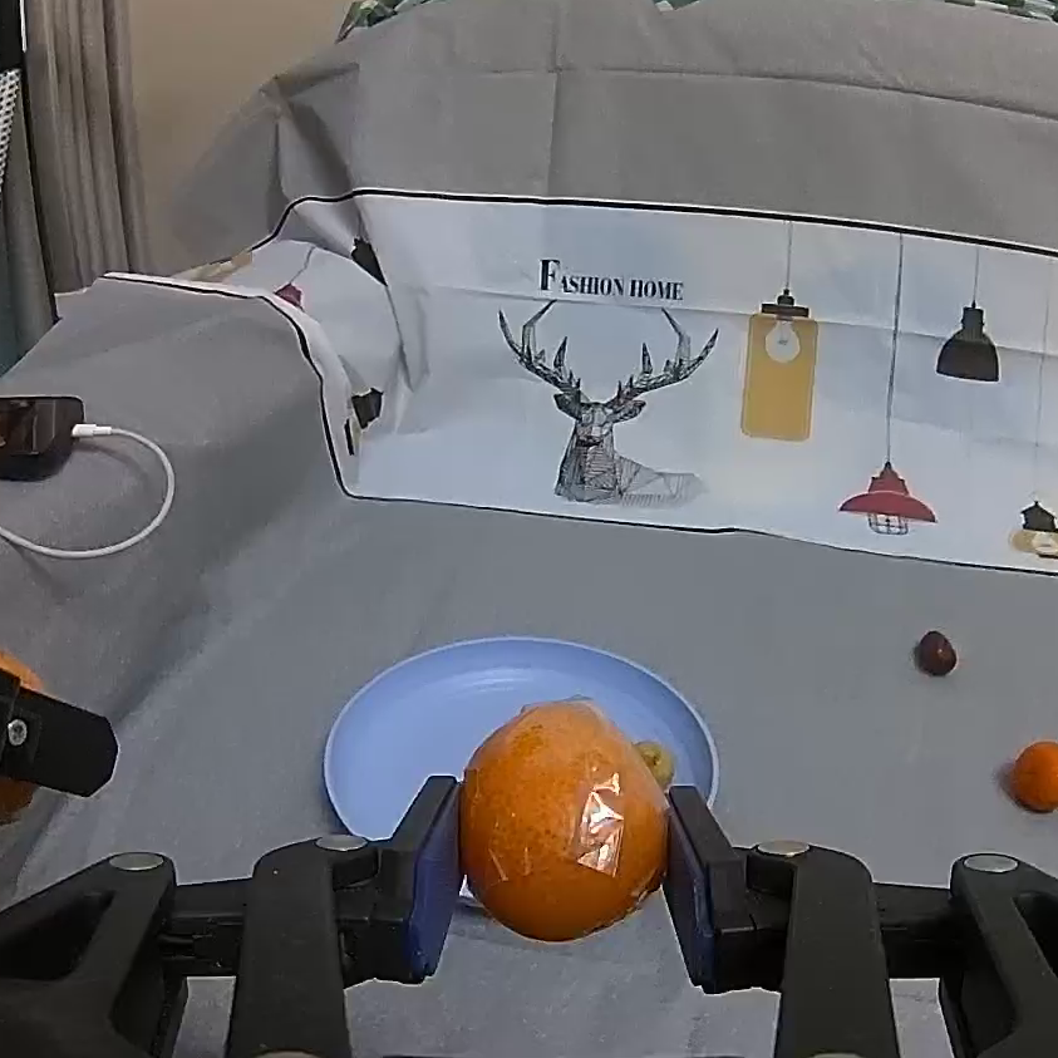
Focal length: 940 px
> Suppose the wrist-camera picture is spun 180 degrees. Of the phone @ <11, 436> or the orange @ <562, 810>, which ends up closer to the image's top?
the orange
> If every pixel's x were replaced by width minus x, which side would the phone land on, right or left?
right
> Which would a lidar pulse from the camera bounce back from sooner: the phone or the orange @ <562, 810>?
the orange
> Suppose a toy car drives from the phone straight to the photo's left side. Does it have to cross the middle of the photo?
no
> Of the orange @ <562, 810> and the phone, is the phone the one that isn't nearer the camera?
yes
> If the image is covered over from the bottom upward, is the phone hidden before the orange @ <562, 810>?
no
